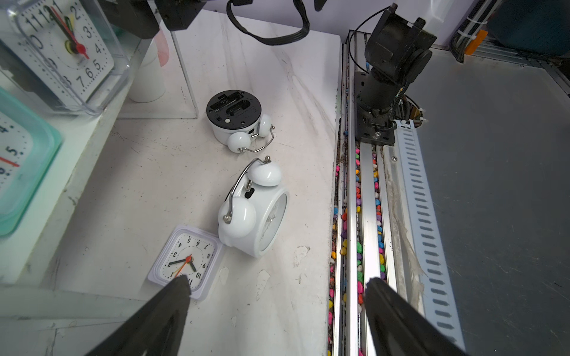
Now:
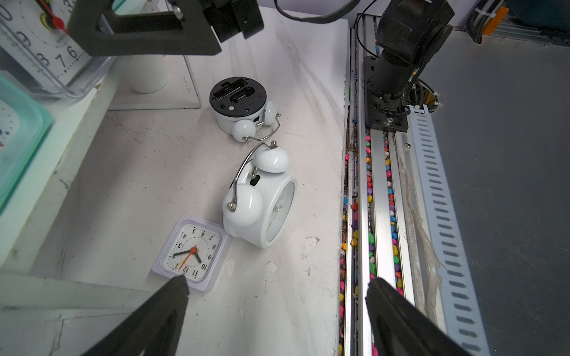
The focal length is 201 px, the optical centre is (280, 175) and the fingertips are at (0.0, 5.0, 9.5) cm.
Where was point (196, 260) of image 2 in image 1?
[191, 268]
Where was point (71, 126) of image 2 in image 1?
[80, 146]
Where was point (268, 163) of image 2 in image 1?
[262, 177]
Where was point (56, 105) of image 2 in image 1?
[71, 123]
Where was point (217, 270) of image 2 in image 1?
[211, 278]
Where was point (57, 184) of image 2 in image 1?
[66, 201]
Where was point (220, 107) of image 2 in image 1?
[216, 120]
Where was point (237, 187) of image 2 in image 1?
[232, 200]
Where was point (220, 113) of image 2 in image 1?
[216, 125]
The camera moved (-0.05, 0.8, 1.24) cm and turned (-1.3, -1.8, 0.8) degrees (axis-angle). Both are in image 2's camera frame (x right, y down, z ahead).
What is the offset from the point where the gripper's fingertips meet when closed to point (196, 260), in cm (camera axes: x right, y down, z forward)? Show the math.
Same point in image 1: (191, 268)
Lens distortion: small
With the camera's turn undone = (191, 268) rotated by (1.3, 1.8, -0.8) degrees = (201, 263)
Parallax in x = 201 - 196 = 5 px, too small to triangulate
Estimated depth: about 21.5 cm
Right of the camera: about -9.0 cm
Down from the camera: about 8.5 cm
From the fingertips = (right, down, depth) - fingertips = (-9.0, 8.5, 21.5) - (0.0, 5.0, 9.5) = (-9.0, 3.5, 12.0) cm
Between the fingers? no
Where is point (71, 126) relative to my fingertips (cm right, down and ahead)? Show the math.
Same point in image 1: (80, 146)
Lens distortion: small
With the camera's turn undone = (80, 146) rotated by (1.3, 1.8, -0.8) degrees = (91, 145)
Parallax in x = 91 - 71 = 20 px
Pixels from centre = 91 - 280 = -189 px
Depth = (focal length * move right - pixels from centre * move ahead) / parallax = (201 * (-0.05) - (-189) * 1.24) / 20 = (-10.05 - (-234.36)) / 20 = 224.31 / 20 = 11.2 cm
Right of the camera = (x - centre x) * depth / focal length = (71 - 280) * 11.2 / 201 = -11.6 cm
Down from the camera = (y - centre y) * depth / focal length = (126 - 175) * 11.2 / 201 = -2.7 cm
From the fingertips = (right, down, depth) - fingertips = (-11.6, -2.7, 11.2) - (0.0, 5.0, 9.5) = (-11.6, -7.7, 1.7) cm
Between the fingers? no
